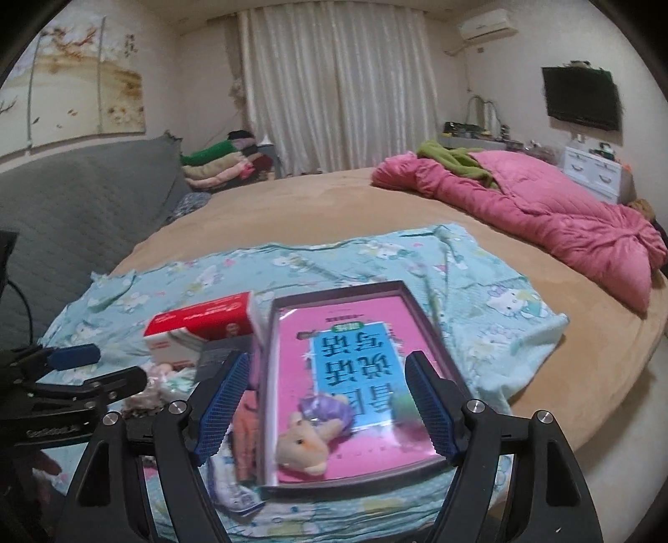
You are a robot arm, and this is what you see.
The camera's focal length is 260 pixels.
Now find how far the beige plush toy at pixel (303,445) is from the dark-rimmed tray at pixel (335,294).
264 millimeters

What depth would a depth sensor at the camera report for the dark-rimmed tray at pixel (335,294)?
426 millimeters

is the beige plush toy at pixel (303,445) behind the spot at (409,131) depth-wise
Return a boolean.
false

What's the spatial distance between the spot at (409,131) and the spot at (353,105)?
742 millimeters

